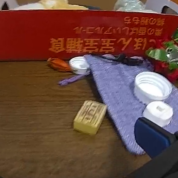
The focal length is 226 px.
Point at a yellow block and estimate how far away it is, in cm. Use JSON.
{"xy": [90, 117], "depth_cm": 19.2}
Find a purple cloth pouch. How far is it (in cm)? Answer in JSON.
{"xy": [126, 100], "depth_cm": 21.7}
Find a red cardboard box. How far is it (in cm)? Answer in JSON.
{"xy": [93, 37], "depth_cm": 28.3}
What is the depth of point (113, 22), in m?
0.27
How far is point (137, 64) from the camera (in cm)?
26.8
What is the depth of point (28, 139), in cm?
18.4
